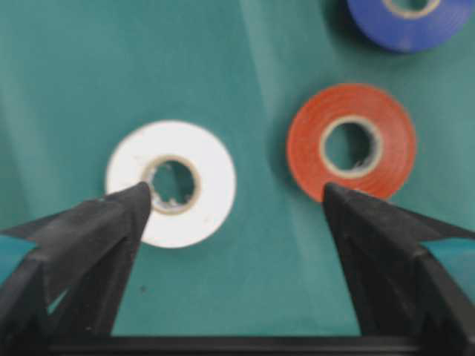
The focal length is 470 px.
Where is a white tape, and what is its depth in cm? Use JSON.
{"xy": [211, 174], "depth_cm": 28.4}
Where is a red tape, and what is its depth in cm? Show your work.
Location: (304, 147)
Endpoints: (286, 144), (416, 138)
Apparent span = √((416 - 286)² + (144 - 138)²) = 130 px
Actual span ≈ 7.7 cm
Distance = focal length × actual span / apparent span = 470 × 7.7 / 130 = 27.8 cm
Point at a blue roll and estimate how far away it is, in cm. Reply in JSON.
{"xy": [407, 33], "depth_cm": 27.4}
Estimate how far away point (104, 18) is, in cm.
29.7
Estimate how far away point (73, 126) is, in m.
0.30
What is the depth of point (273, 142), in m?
0.30
